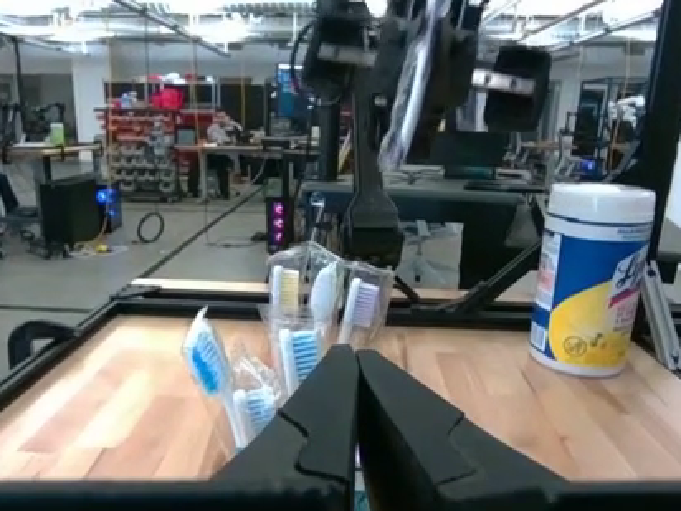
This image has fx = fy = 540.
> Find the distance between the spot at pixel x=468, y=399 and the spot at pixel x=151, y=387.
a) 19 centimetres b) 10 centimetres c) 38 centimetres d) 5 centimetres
c
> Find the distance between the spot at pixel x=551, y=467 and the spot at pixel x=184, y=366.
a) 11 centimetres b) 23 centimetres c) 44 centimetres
c
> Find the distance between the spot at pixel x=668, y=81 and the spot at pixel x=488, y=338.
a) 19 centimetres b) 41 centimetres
b
